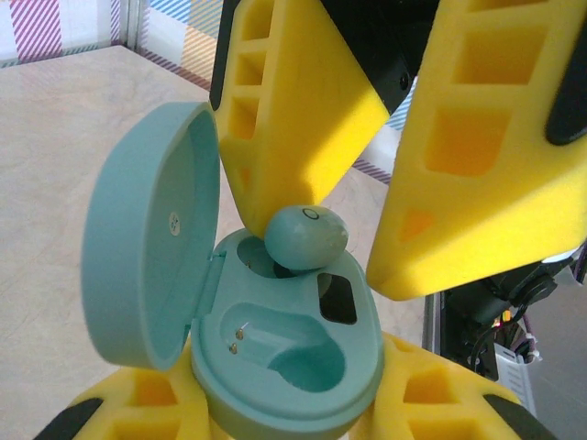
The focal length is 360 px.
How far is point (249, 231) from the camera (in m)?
0.094
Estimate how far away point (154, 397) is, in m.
0.067
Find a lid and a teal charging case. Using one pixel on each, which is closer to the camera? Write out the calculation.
Lid: at (131, 225), depth ≈ 4.9 cm
Teal charging case: at (288, 346), depth ≈ 7.3 cm
Depths: 4.9 < 7.3
Closer to the camera: lid
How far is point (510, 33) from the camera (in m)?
0.049
